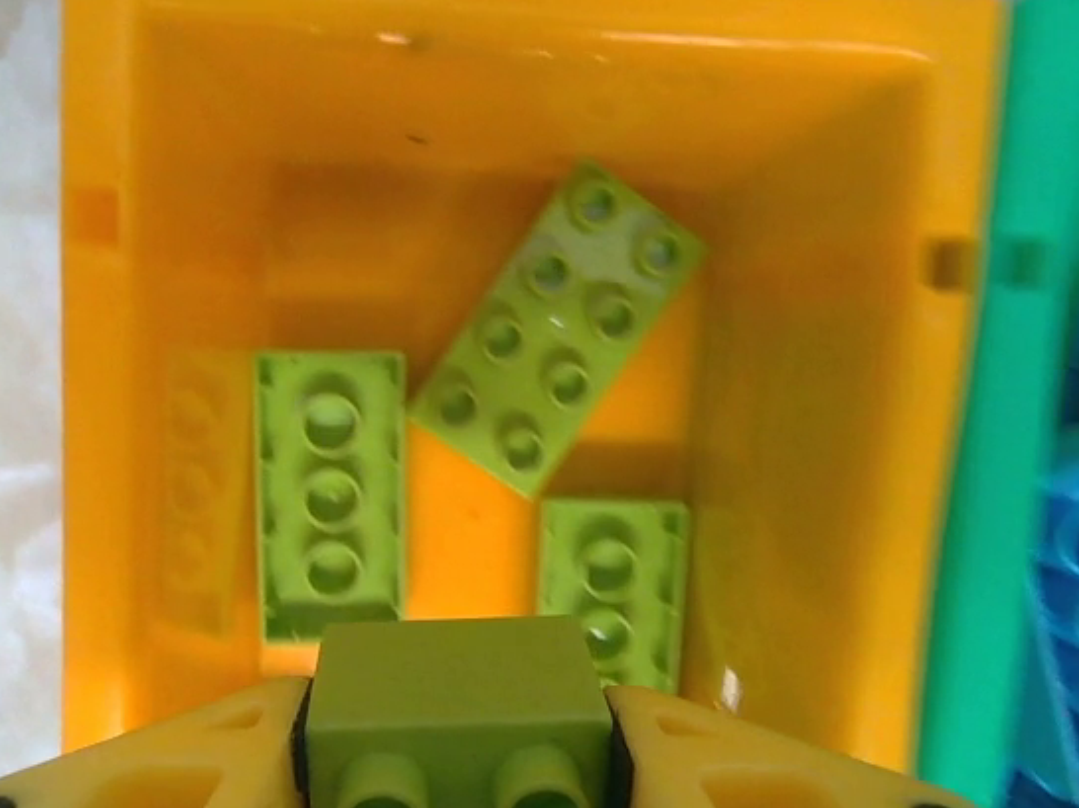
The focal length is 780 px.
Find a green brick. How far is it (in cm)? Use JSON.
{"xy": [457, 733], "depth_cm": 7.7}
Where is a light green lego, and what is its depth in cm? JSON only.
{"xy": [331, 407], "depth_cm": 16.4}
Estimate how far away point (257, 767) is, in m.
0.069
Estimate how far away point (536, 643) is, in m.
0.090
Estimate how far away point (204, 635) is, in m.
0.139
